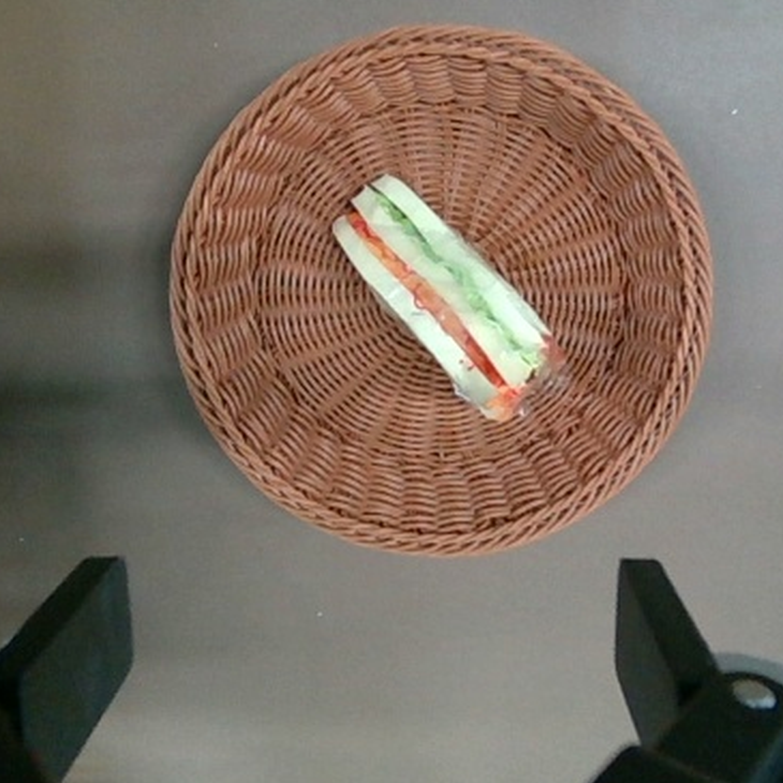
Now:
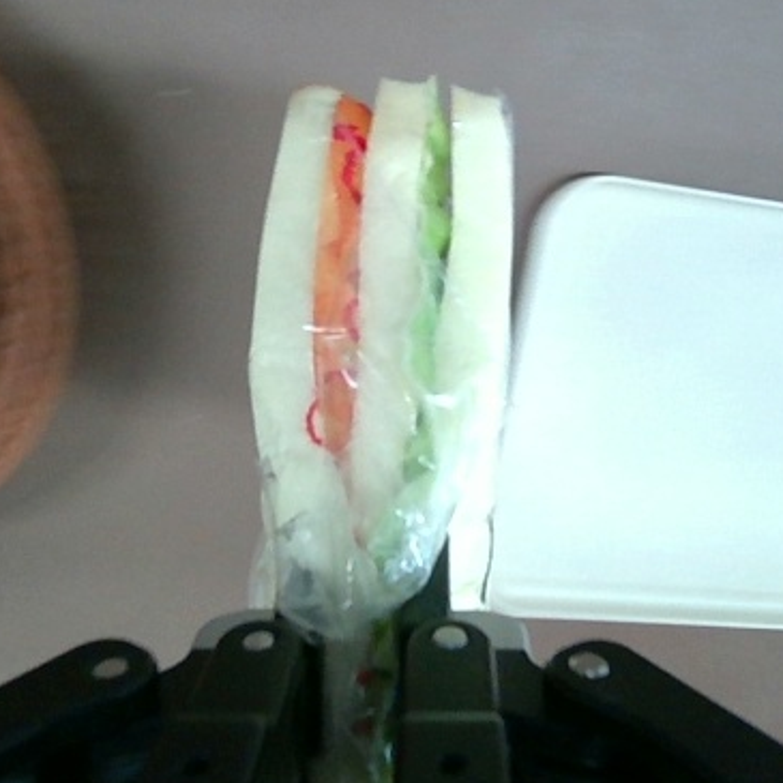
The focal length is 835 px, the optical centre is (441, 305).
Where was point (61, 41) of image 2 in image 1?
[643, 87]
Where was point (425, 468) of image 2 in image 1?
out of view
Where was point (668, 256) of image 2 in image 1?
out of view
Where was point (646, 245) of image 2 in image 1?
out of view
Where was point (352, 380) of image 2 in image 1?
out of view
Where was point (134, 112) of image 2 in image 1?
[700, 131]
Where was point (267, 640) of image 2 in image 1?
on the gripper
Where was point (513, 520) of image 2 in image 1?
out of view
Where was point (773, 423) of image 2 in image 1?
out of view
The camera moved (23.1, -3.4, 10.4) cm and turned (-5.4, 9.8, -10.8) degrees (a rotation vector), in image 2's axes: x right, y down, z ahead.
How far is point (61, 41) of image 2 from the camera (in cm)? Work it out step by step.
In image 1: (643, 87)
Lens distortion: small
With the camera's turn undone = (643, 87) rotated by (5.4, -9.8, 10.8) degrees = (545, 38)
Shift in x = 545 - 61 = 484 px
Pixels from centre = 545 - 441 = 104 px
Depth = (focal length * move right - pixels from centre * move ahead) / shift = (835 * 23.1 - 104 * 10.4) / 484 = (19288.5 - 1081.6) / 484 = 18206.9 / 484 = 37.6 cm
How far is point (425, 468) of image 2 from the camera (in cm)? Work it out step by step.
In image 1: out of view, so can't triangulate
Depth by eye: about 13.0 cm
